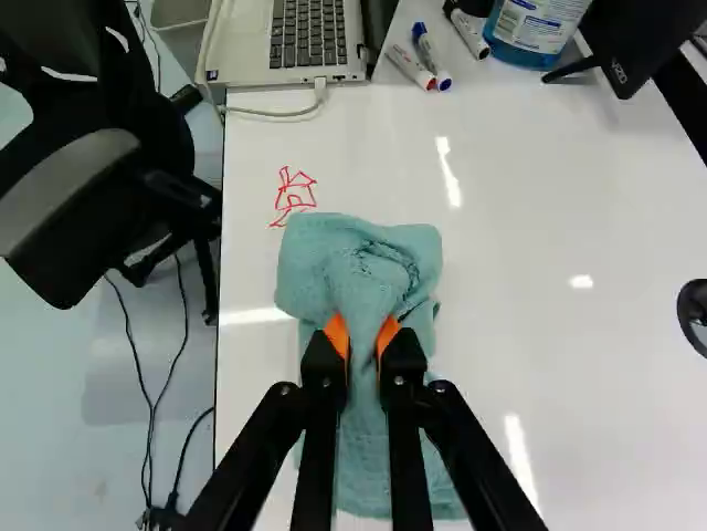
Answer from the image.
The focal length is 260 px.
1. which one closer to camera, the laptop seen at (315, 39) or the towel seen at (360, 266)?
The towel
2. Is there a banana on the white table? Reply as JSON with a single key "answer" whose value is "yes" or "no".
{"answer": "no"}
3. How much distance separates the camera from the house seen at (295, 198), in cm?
29.2 centimeters
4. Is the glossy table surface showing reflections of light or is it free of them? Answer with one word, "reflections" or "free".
reflections
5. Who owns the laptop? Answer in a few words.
Can't tell from the photo.
